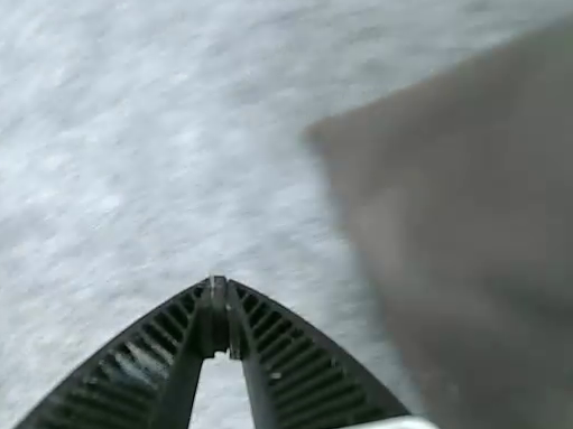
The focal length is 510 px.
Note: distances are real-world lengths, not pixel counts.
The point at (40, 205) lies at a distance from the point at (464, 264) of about 153 mm.
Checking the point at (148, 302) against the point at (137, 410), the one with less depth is the point at (137, 410).
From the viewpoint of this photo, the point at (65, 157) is 174 mm away.
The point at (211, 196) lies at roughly 179 mm from the camera.
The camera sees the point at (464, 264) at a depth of 190 mm.
